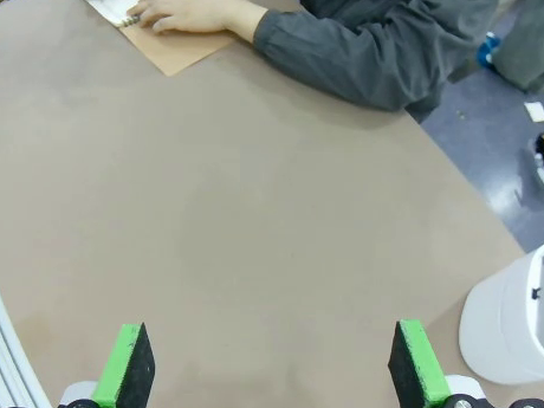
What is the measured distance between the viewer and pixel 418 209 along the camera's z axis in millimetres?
531

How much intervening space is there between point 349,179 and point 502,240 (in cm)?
22.9

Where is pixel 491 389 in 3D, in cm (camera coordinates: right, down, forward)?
(26.3, 22.2, 43.4)

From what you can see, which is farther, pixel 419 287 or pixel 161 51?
pixel 161 51

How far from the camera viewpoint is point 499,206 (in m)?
1.639

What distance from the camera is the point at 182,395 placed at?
0.404m

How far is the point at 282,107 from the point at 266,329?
0.976ft

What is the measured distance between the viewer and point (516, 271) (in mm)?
389

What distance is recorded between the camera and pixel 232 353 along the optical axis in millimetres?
430

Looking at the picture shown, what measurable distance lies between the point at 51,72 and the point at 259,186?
0.364 m

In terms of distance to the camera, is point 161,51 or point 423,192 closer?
point 423,192

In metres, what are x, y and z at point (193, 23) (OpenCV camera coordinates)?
(-0.116, -0.267, 0.588)

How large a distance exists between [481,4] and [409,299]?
40.7 centimetres

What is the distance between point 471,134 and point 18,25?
178.8 cm

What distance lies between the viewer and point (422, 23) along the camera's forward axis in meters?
0.509

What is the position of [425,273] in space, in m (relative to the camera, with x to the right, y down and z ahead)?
(0.185, 0.084, 0.493)

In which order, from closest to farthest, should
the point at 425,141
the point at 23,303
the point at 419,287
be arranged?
the point at 23,303 < the point at 419,287 < the point at 425,141

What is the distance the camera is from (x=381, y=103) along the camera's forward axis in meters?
0.571

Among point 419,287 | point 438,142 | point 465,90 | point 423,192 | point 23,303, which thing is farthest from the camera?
point 465,90

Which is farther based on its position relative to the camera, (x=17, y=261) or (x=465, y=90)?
(x=465, y=90)

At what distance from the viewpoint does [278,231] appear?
1.630 feet

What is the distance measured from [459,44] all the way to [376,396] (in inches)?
18.04

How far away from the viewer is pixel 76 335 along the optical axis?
41.6 centimetres
